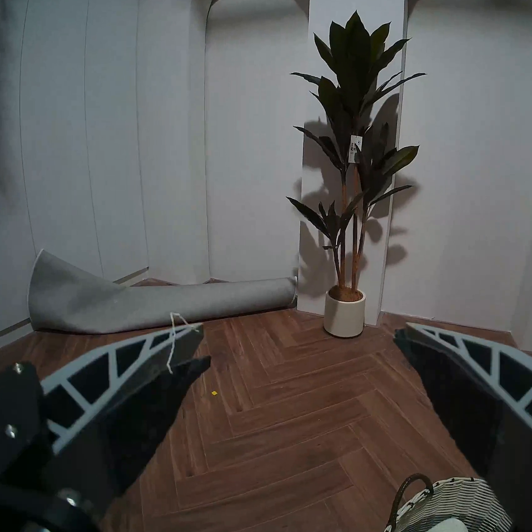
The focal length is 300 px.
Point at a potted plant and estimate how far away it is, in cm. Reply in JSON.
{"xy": [355, 55], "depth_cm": 117.3}
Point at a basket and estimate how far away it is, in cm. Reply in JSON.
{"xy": [466, 499], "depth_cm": 52.4}
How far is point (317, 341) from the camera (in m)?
1.564
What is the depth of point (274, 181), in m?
1.952
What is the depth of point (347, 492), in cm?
79.0
